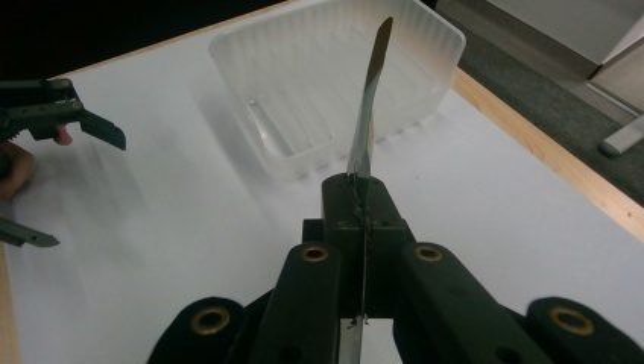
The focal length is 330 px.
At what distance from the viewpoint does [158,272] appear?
0.291 m

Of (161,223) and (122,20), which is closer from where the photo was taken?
(161,223)

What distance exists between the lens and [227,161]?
1.157ft

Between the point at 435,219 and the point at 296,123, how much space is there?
0.182 m

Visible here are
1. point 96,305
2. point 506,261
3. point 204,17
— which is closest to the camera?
point 96,305

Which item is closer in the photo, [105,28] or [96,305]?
[96,305]

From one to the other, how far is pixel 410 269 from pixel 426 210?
273 millimetres

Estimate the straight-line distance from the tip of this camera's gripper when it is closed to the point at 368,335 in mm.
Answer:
195

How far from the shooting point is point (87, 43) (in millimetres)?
1094

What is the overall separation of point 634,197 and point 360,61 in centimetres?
126.0

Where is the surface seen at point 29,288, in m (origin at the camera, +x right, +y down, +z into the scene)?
(-0.249, 0.092, 0.280)

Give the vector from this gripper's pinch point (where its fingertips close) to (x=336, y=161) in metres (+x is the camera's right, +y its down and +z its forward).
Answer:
(0.007, -0.028, 0.241)

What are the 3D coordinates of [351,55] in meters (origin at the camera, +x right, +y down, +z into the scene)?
(0.037, -0.155, 0.405)

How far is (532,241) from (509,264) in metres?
0.036

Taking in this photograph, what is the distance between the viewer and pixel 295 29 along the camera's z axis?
1.176 feet

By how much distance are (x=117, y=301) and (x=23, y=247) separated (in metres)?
0.109

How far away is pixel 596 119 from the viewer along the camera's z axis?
4.282 ft

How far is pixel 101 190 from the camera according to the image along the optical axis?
33.1 centimetres

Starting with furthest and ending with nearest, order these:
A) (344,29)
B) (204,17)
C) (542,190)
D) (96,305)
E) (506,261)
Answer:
(204,17)
(344,29)
(542,190)
(506,261)
(96,305)

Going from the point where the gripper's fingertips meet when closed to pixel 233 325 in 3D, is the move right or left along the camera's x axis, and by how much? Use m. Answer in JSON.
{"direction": "left", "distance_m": 0.024}

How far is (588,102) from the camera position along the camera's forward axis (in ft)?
4.447

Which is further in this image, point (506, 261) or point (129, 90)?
point (129, 90)

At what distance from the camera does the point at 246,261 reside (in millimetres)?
297

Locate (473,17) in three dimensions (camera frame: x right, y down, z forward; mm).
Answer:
(767, -832, 1659)

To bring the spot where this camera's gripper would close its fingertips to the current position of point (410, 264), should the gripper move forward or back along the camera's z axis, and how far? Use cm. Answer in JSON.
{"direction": "back", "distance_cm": 4.3}

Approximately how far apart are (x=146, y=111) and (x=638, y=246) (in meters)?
0.534

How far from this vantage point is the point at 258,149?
13.68 inches
